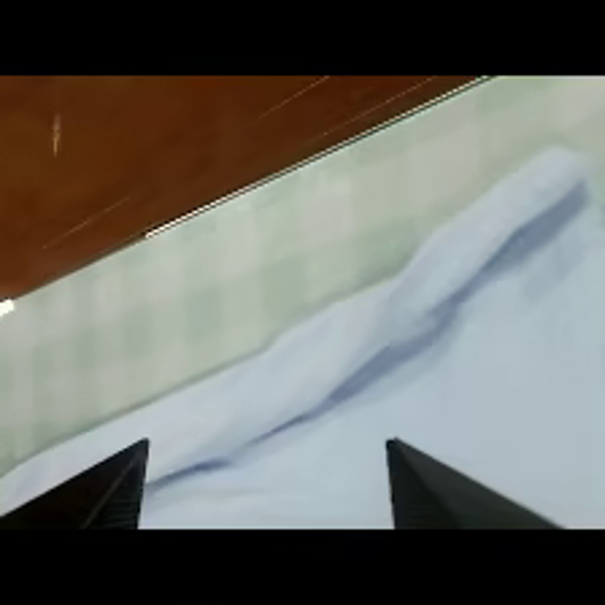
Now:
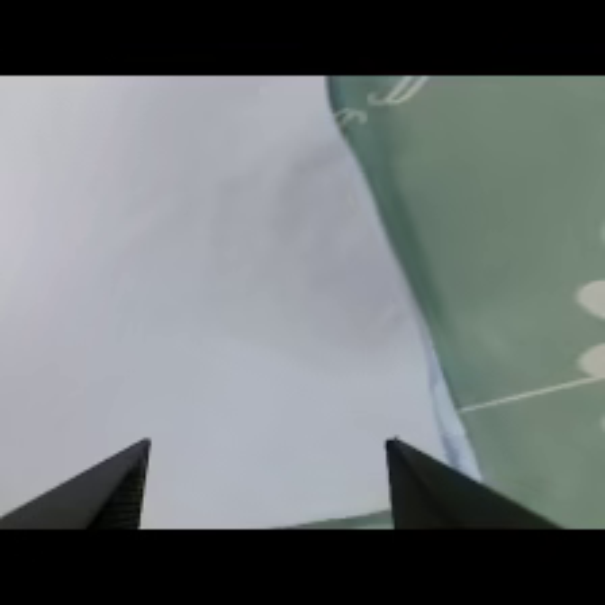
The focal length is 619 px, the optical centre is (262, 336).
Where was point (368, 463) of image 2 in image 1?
out of view
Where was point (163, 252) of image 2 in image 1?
out of view
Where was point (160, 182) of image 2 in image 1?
out of view
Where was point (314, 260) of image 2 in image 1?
out of view
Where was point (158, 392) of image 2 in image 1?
out of view
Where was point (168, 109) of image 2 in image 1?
out of view
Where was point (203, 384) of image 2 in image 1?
out of view
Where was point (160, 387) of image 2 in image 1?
out of view
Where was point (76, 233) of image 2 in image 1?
out of view
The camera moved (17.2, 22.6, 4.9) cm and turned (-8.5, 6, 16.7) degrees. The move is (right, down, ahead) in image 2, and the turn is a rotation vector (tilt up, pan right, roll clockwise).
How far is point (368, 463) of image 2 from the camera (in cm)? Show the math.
Match in image 1: out of view, so can't triangulate
Depth ≈ 26.7 cm
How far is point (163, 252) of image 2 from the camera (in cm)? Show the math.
Match in image 1: out of view, so can't triangulate
Depth ≈ 30.9 cm
